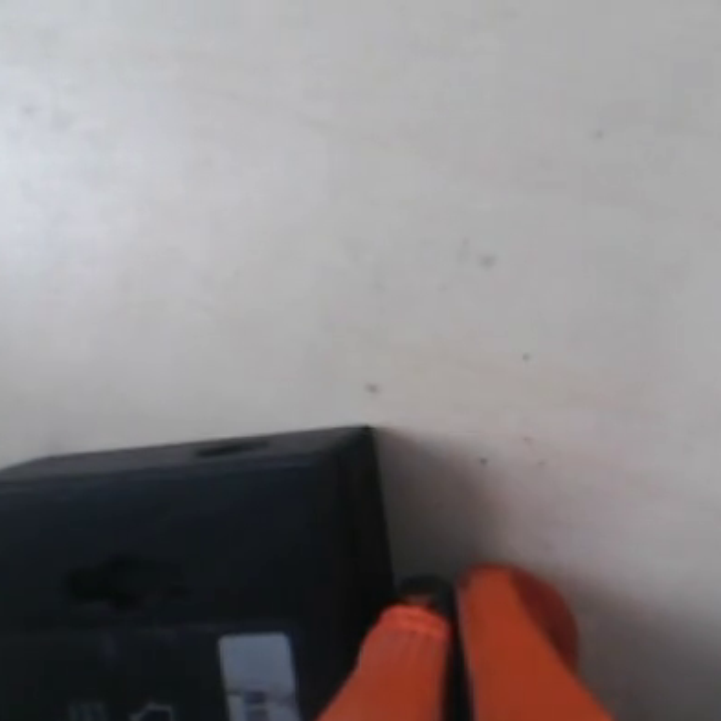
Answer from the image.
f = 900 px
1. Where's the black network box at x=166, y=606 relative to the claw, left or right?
left
